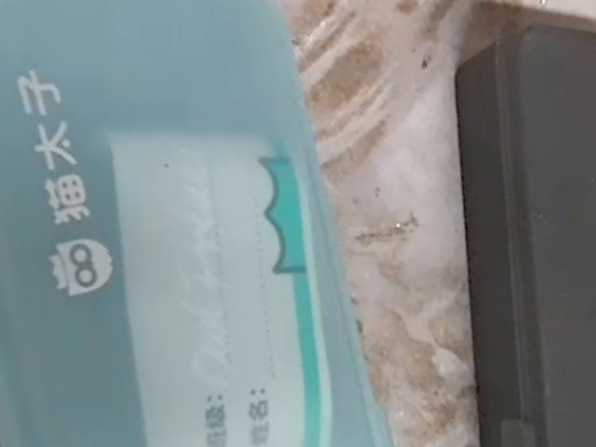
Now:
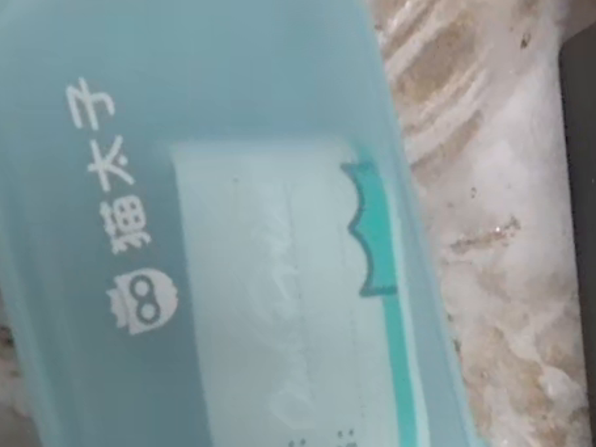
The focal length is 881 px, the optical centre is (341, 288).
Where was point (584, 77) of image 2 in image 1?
[476, 95]
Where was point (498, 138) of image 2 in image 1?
[400, 145]
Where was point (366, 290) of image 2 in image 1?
[278, 268]
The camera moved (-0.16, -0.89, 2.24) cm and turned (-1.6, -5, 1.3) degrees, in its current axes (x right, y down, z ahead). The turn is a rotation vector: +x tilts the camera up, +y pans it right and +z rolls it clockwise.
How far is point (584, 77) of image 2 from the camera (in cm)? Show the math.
Match in image 1: (476, 95)
Lens distortion: small, but non-square pixels can throw off triangulation
Depth by eye ≈ 19.2 cm
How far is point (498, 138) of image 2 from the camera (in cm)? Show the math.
Match in image 1: (400, 145)
Lens distortion: small, but non-square pixels can throw off triangulation
Depth by eye ≈ 19.4 cm
